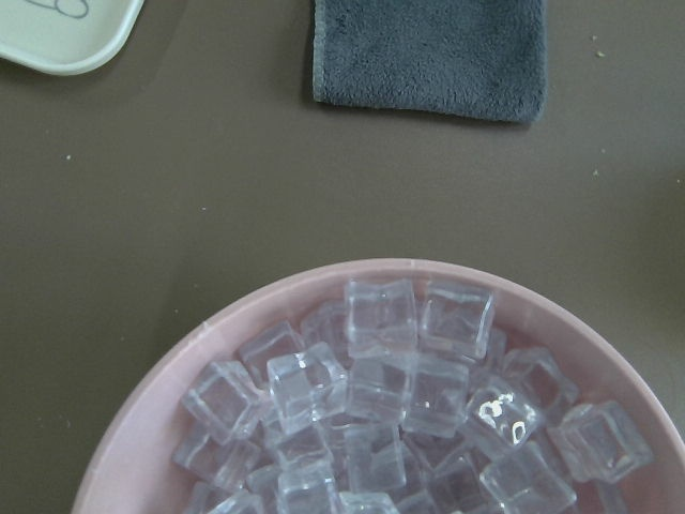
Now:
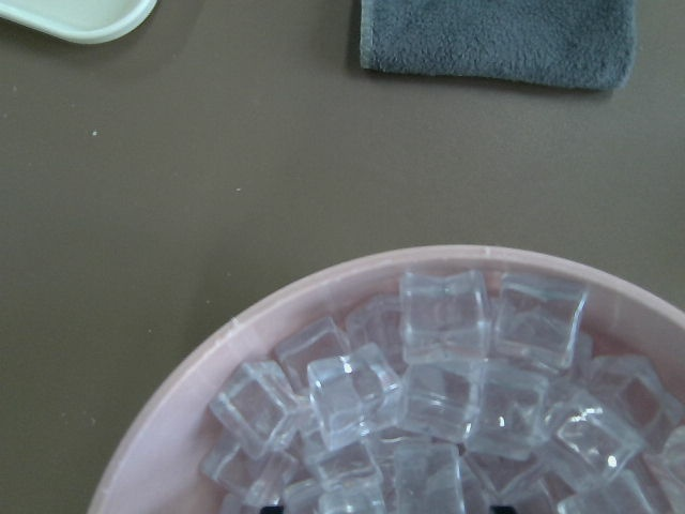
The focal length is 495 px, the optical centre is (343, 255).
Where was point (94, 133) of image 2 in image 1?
[68, 157]
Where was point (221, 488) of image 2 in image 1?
[191, 475]
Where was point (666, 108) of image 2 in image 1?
[575, 138]
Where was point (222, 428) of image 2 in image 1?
[192, 420]
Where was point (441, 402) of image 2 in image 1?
[381, 389]
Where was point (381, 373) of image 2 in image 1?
[331, 367]
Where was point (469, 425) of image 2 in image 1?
[404, 409]
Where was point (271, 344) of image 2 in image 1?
[235, 346]
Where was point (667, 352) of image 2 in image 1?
[558, 343]
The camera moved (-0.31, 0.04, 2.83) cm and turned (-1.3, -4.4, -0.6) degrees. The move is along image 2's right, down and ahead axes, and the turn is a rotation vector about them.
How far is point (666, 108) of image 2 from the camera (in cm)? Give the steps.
Same point in image 1: (575, 138)
Lens distortion: small
With the camera's turn undone = (575, 138) rotated by (1.3, 4.4, 0.6) degrees = (626, 124)
Shift in x = 626 - 666 = -40 px
Pixels from centre = 626 - 343 = 283 px
Depth = (focal length × move right - pixels from centre × move ahead) / shift = (495 × (-0.31) - 283 × 2.83) / (-40) = (-153.45 - 800.89) / (-40) = -954.34 / (-40) = 23.9 cm
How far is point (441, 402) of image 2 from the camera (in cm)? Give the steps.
Same point in image 1: (381, 389)
Lens distortion: small
With the camera's turn undone = (381, 389) rotated by (1.3, 4.4, 0.6) degrees = (418, 379)
Shift in x = 418 - 441 = -23 px
Pixels from centre = 418 - 343 = 75 px
Depth = (focal length × move right - pixels from centre × move ahead) / shift = (495 × (-0.31) - 75 × 2.83) / (-23) = (-153.45 - 212.25) / (-23) = -365.7 / (-23) = 15.9 cm
